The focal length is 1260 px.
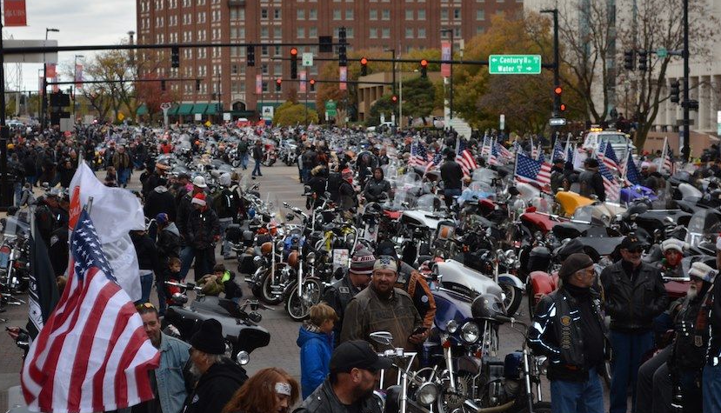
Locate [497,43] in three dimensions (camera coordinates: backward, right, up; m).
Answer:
(-74.23, 8.07, 9.66)

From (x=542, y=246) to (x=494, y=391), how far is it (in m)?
8.31

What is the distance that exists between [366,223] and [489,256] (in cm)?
470

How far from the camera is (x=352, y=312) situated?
9291 millimetres

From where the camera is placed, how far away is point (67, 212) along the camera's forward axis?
718 inches

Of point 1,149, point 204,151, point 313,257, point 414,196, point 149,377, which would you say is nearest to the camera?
point 149,377

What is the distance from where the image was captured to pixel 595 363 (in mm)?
8795

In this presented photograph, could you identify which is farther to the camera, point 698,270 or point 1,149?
point 1,149

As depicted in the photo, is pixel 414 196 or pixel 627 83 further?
pixel 627 83

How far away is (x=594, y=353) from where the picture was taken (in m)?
8.76

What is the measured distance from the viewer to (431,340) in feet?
35.1

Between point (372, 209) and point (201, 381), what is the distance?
684 inches

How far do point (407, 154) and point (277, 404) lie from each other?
39236 millimetres

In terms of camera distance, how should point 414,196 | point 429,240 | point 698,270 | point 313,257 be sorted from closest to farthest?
point 698,270
point 313,257
point 429,240
point 414,196

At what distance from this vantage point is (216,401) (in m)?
6.55

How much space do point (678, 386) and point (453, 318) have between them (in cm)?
263

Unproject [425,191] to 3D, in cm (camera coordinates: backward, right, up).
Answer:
(-2681, 139, 32)

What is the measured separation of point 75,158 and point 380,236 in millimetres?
26456

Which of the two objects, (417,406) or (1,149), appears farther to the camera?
(1,149)

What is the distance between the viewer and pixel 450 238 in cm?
1994

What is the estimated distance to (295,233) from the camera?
62.7ft

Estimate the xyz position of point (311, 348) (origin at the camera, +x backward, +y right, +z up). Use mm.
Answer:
(-8112, -314, -915)

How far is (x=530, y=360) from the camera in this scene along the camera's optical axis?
9287mm
